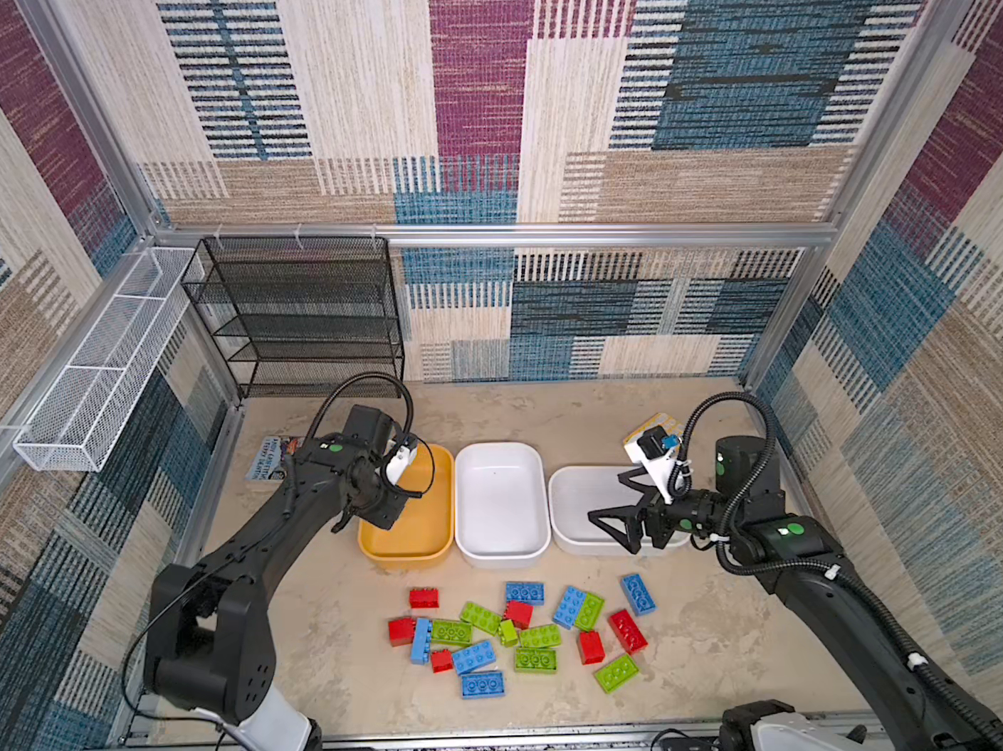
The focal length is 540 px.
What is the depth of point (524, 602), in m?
0.887
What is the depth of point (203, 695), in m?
0.445
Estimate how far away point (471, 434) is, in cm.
115.0
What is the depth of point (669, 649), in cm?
86.0
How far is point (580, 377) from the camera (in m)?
1.283
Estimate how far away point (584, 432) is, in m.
1.154
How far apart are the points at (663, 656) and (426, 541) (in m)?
0.435
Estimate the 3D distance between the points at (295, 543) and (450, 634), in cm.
39.9
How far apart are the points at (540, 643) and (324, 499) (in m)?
0.461
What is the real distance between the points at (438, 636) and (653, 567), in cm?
39.2
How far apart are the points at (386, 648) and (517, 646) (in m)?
0.209
